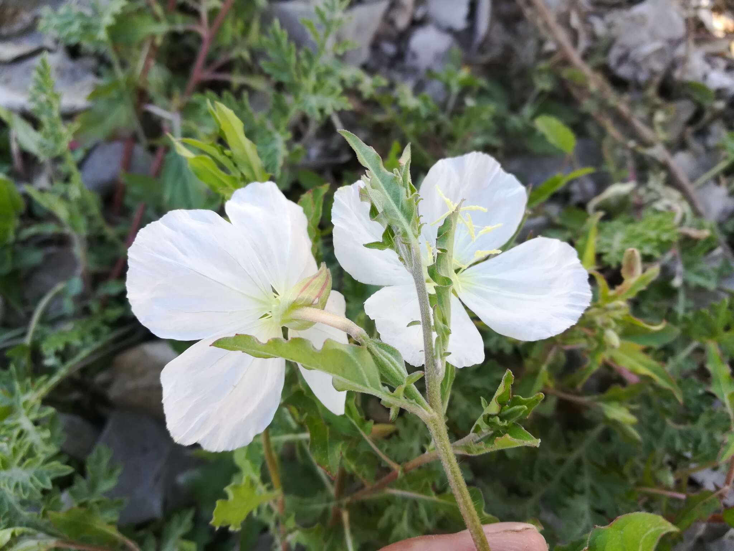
- What width must the gripper clear to close on the white flower at pixel x=224, y=303 in m? Answer in a sentence.
- The white flower at pixel x=224, y=303 has a width of 0.057 m.
- What's the minimum gripper opening that fits around the white petal at pixel x=193, y=278 in m? Answer in a sentence.
- The breadth of the white petal at pixel x=193, y=278 is about 0.028 m.
- Is the breadth of the gray rock at pixel x=144, y=466 smaller than 0.03 m?
- nope
- How far off is the white petal at pixel x=193, y=278 from whoever took this picture in m? Answer in a sentence.
- The depth at the white petal at pixel x=193, y=278 is 0.148 m.
- Tell me the distance from the camera to the gray rock at pixel x=144, y=466. Measure in m. Answer in a sentence.
- The distance from the camera to the gray rock at pixel x=144, y=466 comes out to 0.258 m.
